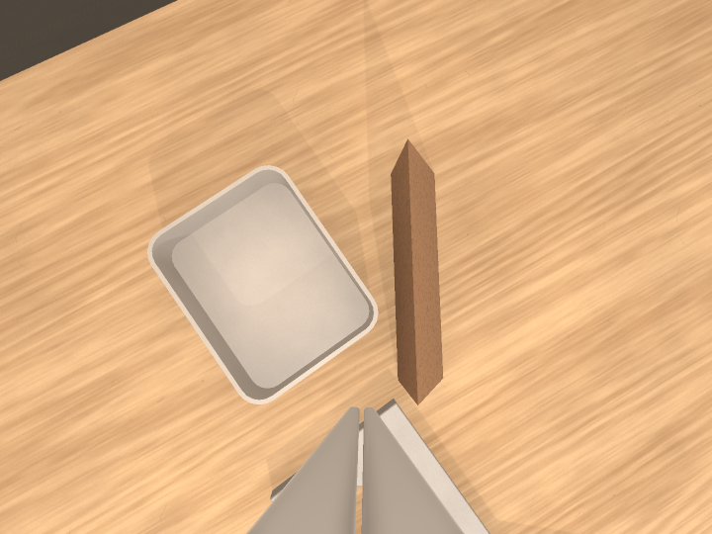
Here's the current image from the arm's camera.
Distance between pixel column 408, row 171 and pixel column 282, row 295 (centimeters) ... 9 centimetres
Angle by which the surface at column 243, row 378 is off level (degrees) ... 89 degrees
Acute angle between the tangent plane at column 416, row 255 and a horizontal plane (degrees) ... 62 degrees
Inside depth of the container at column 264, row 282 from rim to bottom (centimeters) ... 2 centimetres
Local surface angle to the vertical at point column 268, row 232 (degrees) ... 90 degrees
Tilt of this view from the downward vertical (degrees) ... 5 degrees
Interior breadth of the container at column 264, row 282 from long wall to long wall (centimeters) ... 7 centimetres
